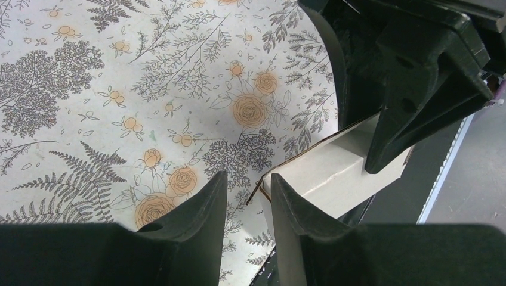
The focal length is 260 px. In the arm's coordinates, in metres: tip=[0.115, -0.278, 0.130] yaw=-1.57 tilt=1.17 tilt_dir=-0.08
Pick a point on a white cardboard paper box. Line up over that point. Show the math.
White cardboard paper box: pixel (326, 175)
Spot straight below the gripper: (231, 197)
Offset right in the picture ≈ 0.051 m
Offset up in the picture ≈ 0.004 m
Picture right, in the arm's axes = (cos(yaw), sin(yaw)) = (cos(-1.57), sin(-1.57)) = (0.001, -1.000)
Picture up, in the arm's axes = (-sin(yaw), cos(yaw)) = (1.000, 0.001)
Move = offset right · picture right + offset up · picture up = 0.051 · (0.001, -1.000) + 0.004 · (1.000, 0.001) = (0.004, -0.051) m
Target = tip + move = (0.115, -0.278) + (0.004, -0.051) = (0.119, -0.329) m
Distance to move = √(0.004² + (-0.051)²) = 0.051 m
Already lined up (within 0.02 m)? 0.051 ≥ 0.02, so no
